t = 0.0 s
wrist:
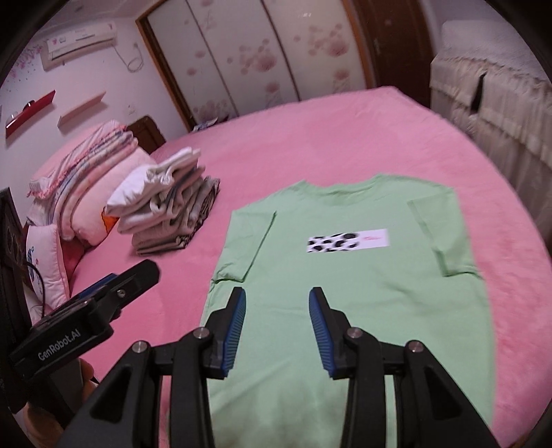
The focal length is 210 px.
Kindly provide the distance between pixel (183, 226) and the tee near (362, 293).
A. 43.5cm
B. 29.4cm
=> A.
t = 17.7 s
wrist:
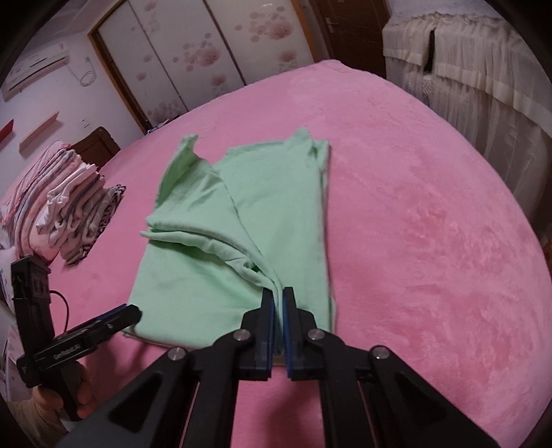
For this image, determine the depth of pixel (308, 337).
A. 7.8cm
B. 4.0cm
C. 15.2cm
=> A.
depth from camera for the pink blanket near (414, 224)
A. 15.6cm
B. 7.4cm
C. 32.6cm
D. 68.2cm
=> A.
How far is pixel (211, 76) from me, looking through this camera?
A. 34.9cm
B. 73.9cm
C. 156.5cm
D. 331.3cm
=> C.
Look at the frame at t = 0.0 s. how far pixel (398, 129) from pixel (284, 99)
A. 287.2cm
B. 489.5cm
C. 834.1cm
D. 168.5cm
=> D.
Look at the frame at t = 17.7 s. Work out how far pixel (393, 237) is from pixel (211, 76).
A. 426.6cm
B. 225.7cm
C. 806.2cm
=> B.
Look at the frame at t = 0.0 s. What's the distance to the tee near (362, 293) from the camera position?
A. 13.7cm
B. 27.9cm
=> B.
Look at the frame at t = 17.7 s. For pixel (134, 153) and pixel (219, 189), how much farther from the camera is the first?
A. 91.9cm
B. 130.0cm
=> A.
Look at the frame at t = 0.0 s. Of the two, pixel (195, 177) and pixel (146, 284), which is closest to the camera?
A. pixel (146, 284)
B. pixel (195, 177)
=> A.
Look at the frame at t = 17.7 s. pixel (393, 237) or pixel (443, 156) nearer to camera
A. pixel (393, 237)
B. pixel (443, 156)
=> A.
